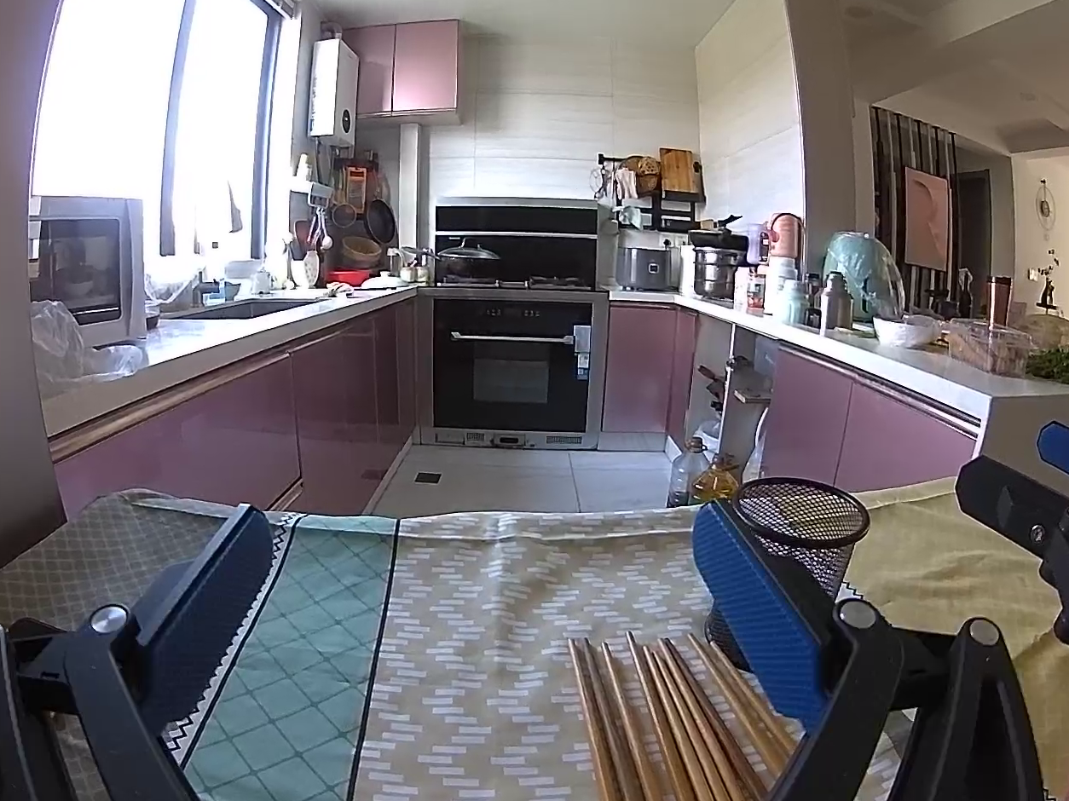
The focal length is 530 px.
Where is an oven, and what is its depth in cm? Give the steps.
Position in the image: (513, 372)
Edges: (422, 363), (603, 371)
Apparent span = √((603 - 422)² + (371 - 363)²) = 181 px
Actual span ≈ 86.0 cm
Depth = focal length × actual span / apparent span = 530 × 86.0 / 181 = 251.8 cm
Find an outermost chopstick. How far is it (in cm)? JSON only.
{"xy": [594, 723], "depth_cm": 21.5}
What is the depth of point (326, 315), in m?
1.32
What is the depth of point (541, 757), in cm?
19.6
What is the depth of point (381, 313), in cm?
189.9
